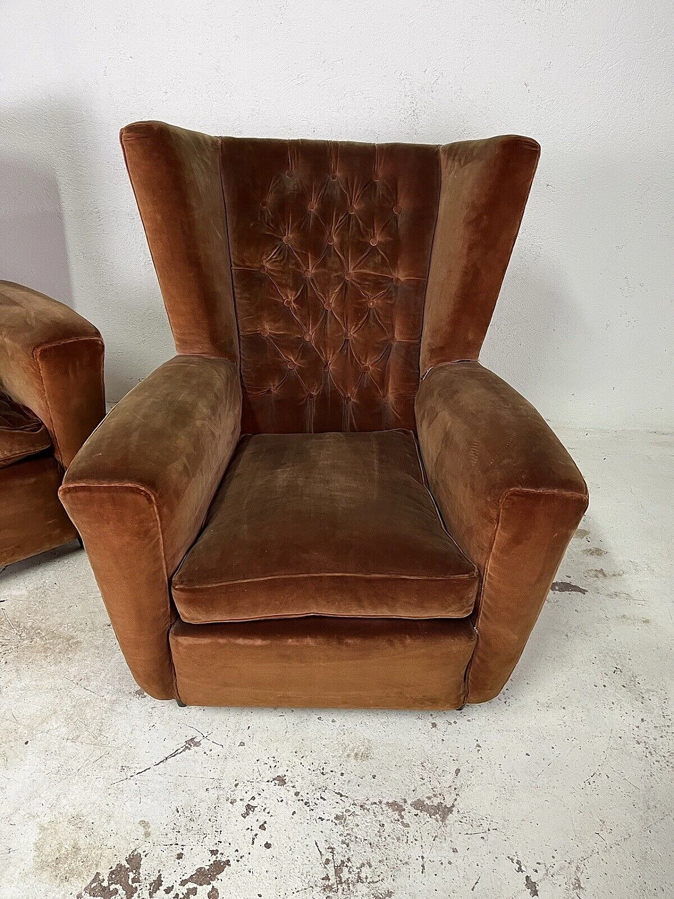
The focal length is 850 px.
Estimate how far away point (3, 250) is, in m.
2.753
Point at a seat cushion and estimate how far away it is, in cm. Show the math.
Pixel: (325, 536)
Opposite edges: (196, 541), (447, 533)
Size in pixels = sqrt((447 - 196)^2 + (541 - 533)^2) = 251 px
Real size ≈ 45.5 cm
Depth = focal length * real size / size in pixels = 850 * 45.5 / 251 = 154.1 cm
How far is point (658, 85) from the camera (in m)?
2.398
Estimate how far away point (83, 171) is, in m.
2.568
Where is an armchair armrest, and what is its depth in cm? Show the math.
Pixel: (499, 504)
Opposite edges: (474, 362), (499, 690)
Size in pixels = sqrt((499 - 474)^2 + (690 - 362)^2) = 329 px
Real size ≈ 59.1 cm
Depth = focal length * real size / size in pixels = 850 * 59.1 / 329 = 152.7 cm
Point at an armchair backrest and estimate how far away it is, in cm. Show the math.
Pixel: (326, 263)
Opposite edges: (150, 248), (502, 277)
Size in pixels = sqrt((502 - 150)^2 + (277 - 248)^2) = 353 px
Real size ≈ 81.9 cm
Depth = focal length * real size / size in pixels = 850 * 81.9 / 353 = 197.2 cm
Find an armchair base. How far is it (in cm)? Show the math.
Pixel: (324, 662)
Opposite edges: (175, 664), (466, 662)
Size in pixels = sqrt((466 - 175)^2 + (664 - 662)^2) = 291 px
Real size ≈ 53.9 cm
Depth = focal length * real size / size in pixels = 850 * 53.9 / 291 = 157.4 cm
